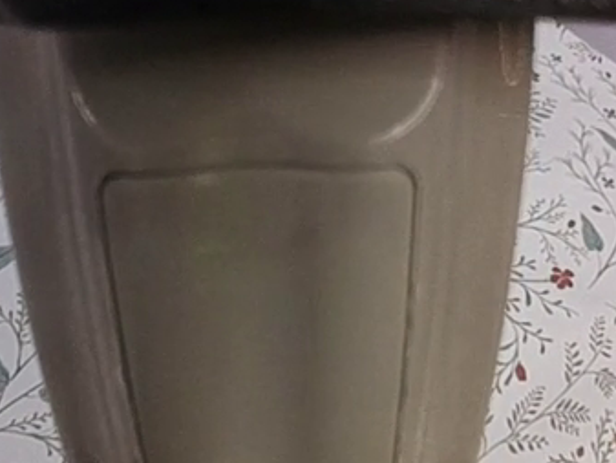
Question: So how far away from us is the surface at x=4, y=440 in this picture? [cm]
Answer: 29.0 cm

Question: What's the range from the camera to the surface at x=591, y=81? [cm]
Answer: 52.4 cm

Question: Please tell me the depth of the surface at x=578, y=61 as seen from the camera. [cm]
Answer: 53.9 cm

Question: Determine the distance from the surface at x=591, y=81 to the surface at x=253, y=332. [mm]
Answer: 562 mm

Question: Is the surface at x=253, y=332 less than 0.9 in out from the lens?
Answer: no

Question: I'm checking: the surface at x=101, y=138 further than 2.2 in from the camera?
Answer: no

